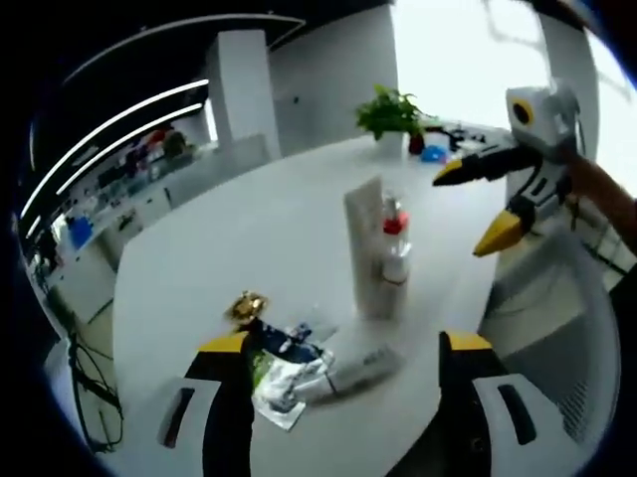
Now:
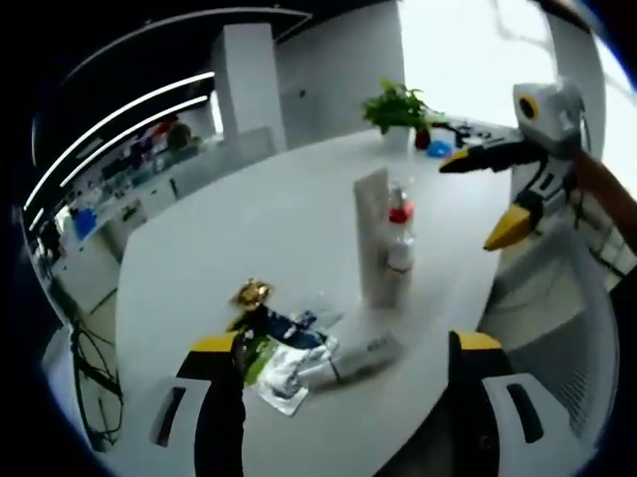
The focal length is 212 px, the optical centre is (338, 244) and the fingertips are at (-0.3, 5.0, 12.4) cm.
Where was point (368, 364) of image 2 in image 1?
[365, 377]
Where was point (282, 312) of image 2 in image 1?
[277, 326]
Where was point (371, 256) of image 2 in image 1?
[365, 268]
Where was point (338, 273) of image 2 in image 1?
[333, 284]
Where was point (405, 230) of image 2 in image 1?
[400, 240]
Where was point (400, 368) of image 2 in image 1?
[398, 380]
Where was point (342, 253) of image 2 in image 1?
[337, 264]
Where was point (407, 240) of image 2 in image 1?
[402, 251]
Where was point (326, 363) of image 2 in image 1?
[322, 377]
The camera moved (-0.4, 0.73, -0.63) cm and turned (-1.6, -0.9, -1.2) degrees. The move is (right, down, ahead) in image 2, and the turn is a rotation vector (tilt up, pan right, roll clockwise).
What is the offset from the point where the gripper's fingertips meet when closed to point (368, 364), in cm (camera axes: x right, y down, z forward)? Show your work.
In image 1: (365, 377)
Lens distortion: too large to triangulate
Depth ≈ 20.3 cm
Right of the camera ≈ 3.2 cm
Down from the camera ≈ 13.1 cm
Offset = (right, down, depth) − fingertips = (3.2, 13.1, 20.3) − (-0.3, 5.0, 12.4) = (3.5, 8.1, 7.9) cm
Between the fingers? no
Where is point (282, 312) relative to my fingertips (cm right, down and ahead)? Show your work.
In image 1: (277, 326)
Lens distortion: small
Without the rotation = (277, 326) rotated by (1.6, 0.9, 1.2) degrees = (280, 318)
Disparity in y = 318 − 312 = 6 px, too small to triangulate
Depth ≈ 29.4 cm
Right of the camera ≈ -8.4 cm
Down from the camera ≈ 10.1 cm
Offset = (right, down, depth) − fingertips = (-8.4, 10.1, 29.4) − (-0.3, 5.0, 12.4) = (-8.1, 5.1, 17.0) cm
Between the fingers? no
